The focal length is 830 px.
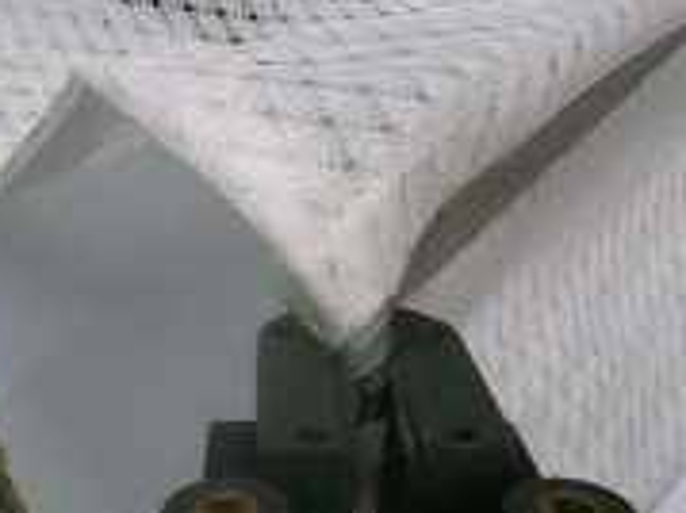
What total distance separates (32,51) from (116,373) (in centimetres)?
7.1

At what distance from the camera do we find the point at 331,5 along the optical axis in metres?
0.194

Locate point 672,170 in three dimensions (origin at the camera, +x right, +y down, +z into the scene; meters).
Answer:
(0.077, -0.020, 0.204)

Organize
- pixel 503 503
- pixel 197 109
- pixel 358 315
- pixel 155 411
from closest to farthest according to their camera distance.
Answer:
pixel 503 503 < pixel 358 315 < pixel 197 109 < pixel 155 411

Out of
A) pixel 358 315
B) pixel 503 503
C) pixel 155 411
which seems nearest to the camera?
pixel 503 503

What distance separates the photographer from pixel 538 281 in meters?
0.173

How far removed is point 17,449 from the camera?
156mm

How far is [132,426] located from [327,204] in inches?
3.19

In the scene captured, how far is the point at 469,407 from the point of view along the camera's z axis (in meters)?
0.083

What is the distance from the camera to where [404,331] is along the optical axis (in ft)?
0.329

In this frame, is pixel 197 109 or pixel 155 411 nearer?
pixel 197 109

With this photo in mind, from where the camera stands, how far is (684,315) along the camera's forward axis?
0.635 ft

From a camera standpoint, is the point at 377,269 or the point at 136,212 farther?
the point at 136,212

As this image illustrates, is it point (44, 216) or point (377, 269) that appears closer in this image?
point (377, 269)

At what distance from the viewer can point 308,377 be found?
89mm

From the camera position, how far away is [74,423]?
0.162 metres

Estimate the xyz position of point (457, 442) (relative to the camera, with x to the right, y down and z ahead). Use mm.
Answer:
(11, 18, 78)

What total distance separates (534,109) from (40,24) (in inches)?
4.14

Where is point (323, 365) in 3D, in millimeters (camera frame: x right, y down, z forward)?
(-2, 12, 92)

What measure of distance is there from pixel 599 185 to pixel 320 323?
0.114m

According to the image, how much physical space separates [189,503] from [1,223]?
0.135 m

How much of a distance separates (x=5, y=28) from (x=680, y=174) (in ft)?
0.515

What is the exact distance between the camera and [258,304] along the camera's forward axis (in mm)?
187
